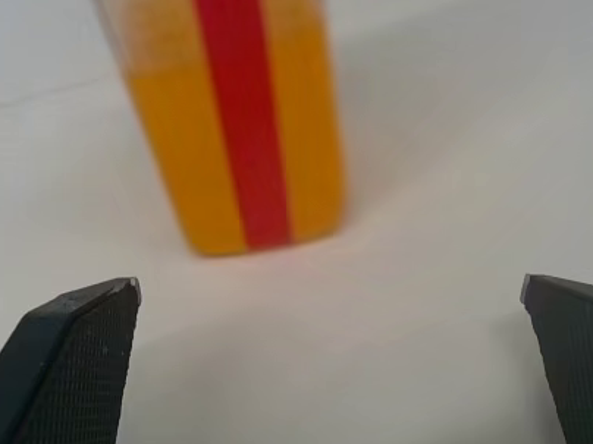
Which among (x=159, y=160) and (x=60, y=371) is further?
(x=159, y=160)

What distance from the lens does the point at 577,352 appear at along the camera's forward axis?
0.279ft

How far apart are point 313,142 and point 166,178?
34 mm

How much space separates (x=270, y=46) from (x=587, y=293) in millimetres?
73

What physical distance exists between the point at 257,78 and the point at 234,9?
0.014m

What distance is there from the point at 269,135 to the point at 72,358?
0.229 feet

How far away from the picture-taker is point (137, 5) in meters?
0.108

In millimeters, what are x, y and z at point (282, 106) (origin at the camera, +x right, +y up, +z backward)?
(-3, 24, -123)

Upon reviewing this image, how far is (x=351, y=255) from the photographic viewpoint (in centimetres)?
14.3

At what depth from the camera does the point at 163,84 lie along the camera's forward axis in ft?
0.382

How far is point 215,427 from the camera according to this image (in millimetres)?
107

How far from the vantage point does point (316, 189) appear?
13.9 centimetres

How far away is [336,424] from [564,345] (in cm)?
4.5

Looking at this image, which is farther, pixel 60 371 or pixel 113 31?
pixel 113 31

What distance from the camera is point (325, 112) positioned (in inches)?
4.96

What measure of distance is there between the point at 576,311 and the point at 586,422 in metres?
0.016

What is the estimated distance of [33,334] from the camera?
0.232ft

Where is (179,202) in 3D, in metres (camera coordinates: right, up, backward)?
(-0.027, 0.004, -0.134)

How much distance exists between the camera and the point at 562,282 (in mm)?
94

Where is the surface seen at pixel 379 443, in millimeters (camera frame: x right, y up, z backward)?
(16, -42, -107)
